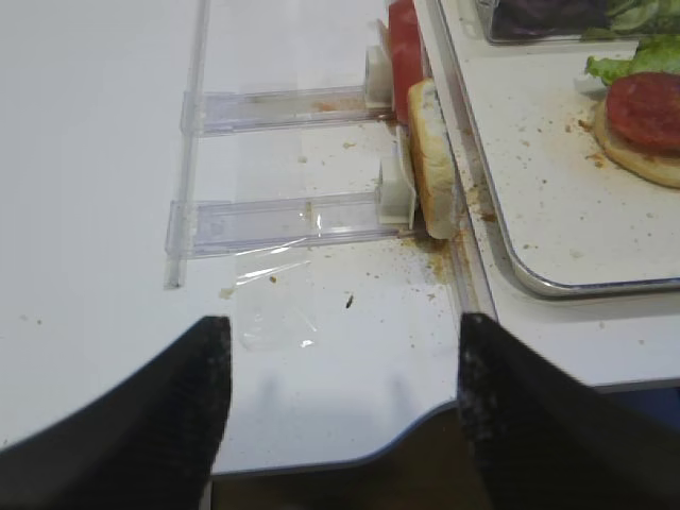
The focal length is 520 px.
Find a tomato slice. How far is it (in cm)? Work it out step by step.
Pixel: (403, 48)
Edges: (392, 63), (421, 61)
Size in pixels = √((421 - 392)² + (63 - 61)²) = 29 px
Physical size ≈ 1.8 cm
Depth = focal length · physical size / size in pixels = 520 · 1.8 / 29 = 32.3 cm
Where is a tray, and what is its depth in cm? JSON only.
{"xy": [531, 278], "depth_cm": 29.6}
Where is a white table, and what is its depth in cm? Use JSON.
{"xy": [97, 159], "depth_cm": 36.3}
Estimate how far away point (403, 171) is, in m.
0.28
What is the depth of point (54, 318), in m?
0.30
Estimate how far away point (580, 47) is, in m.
0.41
